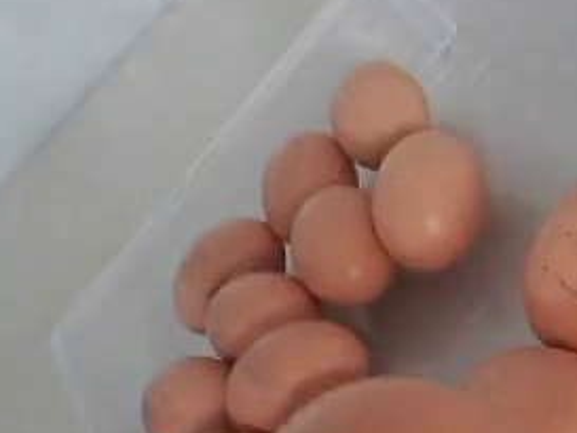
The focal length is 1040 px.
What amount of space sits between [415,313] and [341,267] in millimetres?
38

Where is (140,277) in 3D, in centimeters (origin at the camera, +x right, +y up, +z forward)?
(-6.5, -2.8, 47.5)

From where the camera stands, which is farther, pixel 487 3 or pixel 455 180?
pixel 487 3

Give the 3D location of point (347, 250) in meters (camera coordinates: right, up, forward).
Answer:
(0.022, -0.012, 0.383)

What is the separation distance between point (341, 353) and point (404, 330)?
0.155 ft

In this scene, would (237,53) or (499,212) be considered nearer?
(499,212)

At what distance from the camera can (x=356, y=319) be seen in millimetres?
424

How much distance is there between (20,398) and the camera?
62.5 cm

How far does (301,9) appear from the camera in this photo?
2.289 ft

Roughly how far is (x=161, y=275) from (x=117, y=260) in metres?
0.020

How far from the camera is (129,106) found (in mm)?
830

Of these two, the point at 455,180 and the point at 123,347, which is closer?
the point at 455,180

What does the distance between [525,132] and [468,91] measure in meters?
0.058

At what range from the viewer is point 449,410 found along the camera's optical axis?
0.352 feet

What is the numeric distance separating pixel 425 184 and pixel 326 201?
2.17 inches

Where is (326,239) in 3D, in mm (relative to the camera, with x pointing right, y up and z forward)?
(14, -9, 391)

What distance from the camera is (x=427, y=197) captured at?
361 mm

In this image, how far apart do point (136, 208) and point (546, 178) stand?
1.158 ft

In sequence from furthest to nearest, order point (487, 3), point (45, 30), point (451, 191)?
1. point (45, 30)
2. point (487, 3)
3. point (451, 191)

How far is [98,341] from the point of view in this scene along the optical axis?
474 millimetres

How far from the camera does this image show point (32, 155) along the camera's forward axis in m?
0.937

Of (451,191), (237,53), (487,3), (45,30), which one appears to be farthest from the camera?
(45,30)

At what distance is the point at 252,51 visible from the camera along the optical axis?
2.343 feet
